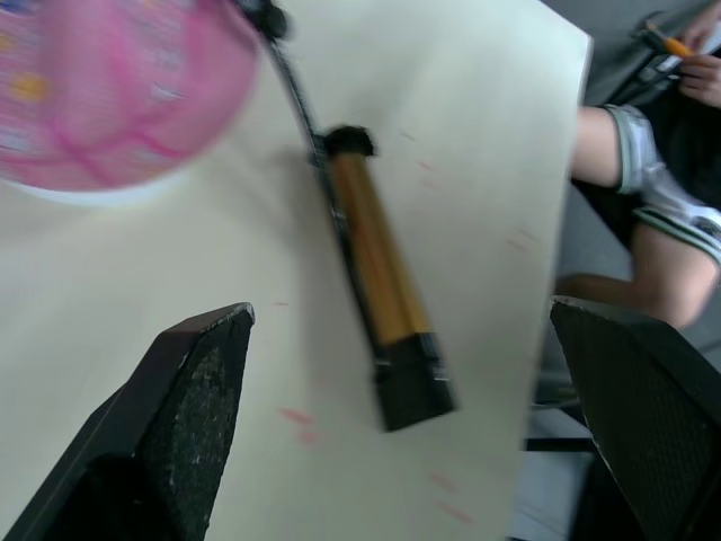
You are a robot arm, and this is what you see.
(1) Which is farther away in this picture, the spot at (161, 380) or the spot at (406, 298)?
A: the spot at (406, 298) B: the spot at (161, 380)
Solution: A
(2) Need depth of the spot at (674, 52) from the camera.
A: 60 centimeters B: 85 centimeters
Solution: B
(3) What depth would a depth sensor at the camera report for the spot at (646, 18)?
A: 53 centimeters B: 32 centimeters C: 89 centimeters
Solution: C
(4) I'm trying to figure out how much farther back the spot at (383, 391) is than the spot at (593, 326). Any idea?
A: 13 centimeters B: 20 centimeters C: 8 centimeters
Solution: A
